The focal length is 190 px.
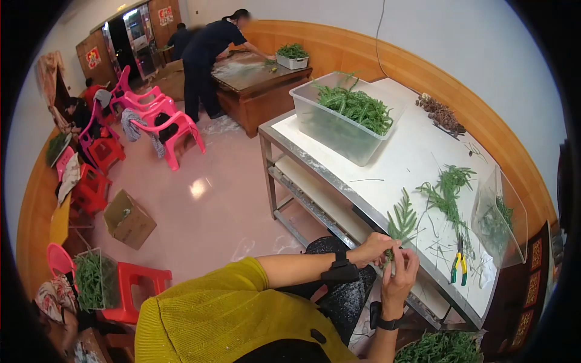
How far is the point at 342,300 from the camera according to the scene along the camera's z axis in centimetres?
44.6

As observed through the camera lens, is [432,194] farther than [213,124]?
No

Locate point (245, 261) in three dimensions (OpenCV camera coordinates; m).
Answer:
(-0.083, 0.148, 0.335)

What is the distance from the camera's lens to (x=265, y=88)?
135.6 cm

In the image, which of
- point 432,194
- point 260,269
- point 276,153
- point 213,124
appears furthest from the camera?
point 213,124

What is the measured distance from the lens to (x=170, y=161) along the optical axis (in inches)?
55.45

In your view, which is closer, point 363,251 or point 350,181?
point 363,251

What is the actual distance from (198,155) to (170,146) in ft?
1.04

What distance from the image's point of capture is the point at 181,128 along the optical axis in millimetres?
1293

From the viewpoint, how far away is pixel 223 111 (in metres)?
1.91

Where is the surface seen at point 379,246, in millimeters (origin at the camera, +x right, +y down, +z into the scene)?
(191, 128, 341)

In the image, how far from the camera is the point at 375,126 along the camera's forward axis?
0.45m

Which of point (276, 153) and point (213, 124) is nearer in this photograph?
point (276, 153)

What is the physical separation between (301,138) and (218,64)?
1930mm

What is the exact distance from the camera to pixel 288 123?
0.61 meters

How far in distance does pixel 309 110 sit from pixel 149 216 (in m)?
1.35

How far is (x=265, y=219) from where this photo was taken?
126.0 cm

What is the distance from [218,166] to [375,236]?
56.80 inches

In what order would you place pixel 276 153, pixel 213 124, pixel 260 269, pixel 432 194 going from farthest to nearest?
pixel 213 124, pixel 276 153, pixel 432 194, pixel 260 269

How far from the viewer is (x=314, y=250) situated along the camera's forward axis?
52.7 cm

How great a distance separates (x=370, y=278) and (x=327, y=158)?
38.8 centimetres

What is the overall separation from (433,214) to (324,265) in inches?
14.36

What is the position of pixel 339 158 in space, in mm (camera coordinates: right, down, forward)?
(148, -78, 519)
